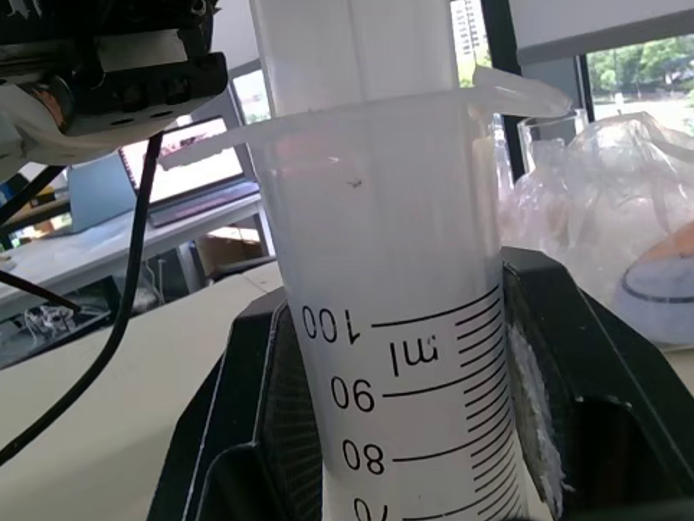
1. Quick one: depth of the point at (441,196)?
Depth: 7.0 cm.
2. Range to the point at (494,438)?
That's 8.1 cm.
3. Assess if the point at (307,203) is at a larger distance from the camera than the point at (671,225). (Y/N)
N
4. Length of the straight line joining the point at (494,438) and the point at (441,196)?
Straight line: 3.6 cm.
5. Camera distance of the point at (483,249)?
It's roughly 7.5 cm from the lens.
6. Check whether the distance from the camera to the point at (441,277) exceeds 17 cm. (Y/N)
N
